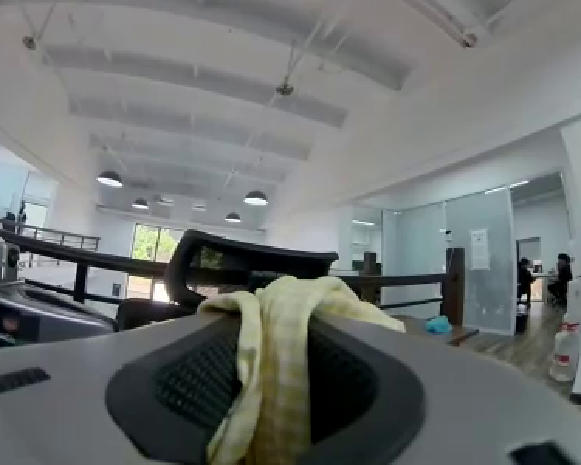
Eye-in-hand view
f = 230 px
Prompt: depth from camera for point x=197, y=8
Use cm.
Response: 180.4 centimetres

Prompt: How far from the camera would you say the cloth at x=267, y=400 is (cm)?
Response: 9.4 centimetres

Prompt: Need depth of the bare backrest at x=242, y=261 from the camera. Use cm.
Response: 38.9 centimetres

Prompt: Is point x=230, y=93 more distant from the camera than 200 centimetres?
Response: yes

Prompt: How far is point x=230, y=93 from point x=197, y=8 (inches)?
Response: 59.3 inches

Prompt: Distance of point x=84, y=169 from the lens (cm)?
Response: 469.0 centimetres

